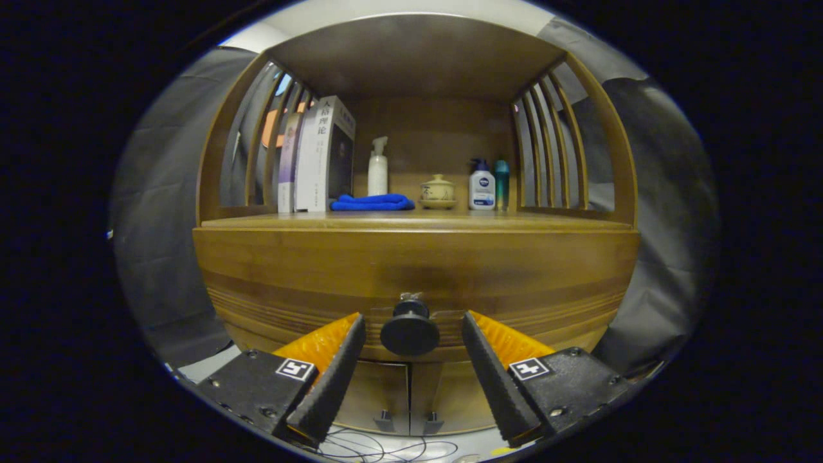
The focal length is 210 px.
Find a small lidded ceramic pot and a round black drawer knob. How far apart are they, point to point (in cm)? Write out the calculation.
Small lidded ceramic pot: pixel (438, 190), depth ≈ 40.6 cm
Round black drawer knob: pixel (409, 329), depth ≈ 11.1 cm
Gap across the image ≈ 17.2 cm
Depth gap = 40.6 − 11.1 = 29.5 cm
Distance = √(gap across the image² + depth gap²) = √(17.2² + 29.5²) = 34.1 cm
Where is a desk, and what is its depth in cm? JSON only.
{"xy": [546, 222], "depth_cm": 14.1}
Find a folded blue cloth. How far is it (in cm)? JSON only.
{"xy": [373, 203], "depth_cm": 34.5}
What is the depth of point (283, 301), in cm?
15.0
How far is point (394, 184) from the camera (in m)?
0.482
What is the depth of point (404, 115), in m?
0.447
